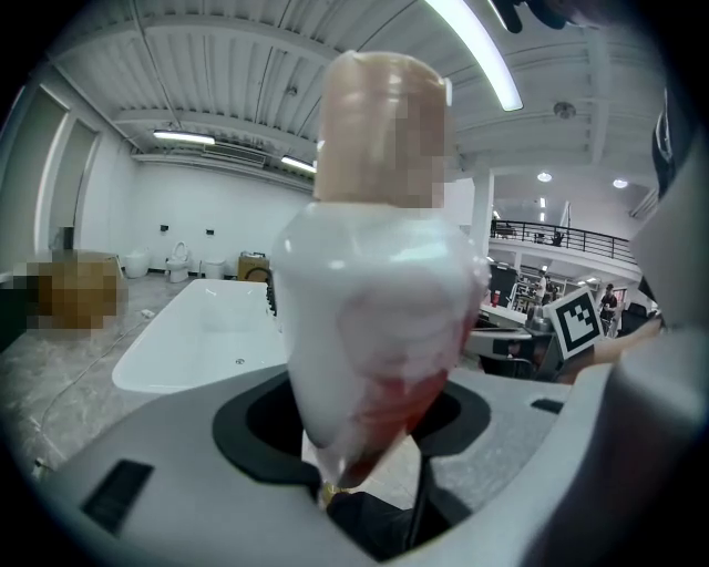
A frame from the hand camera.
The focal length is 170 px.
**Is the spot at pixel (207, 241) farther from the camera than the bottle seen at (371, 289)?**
Yes

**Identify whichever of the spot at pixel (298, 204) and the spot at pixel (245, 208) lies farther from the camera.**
The spot at pixel (298, 204).

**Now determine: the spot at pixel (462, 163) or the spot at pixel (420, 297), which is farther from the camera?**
My answer is the spot at pixel (462, 163).

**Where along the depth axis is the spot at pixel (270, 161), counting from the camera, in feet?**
Roughly 11 feet.

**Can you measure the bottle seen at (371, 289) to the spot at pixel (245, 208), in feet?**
It's about 15 feet.

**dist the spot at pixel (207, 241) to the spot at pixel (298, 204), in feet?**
Somewhere around 8 feet.

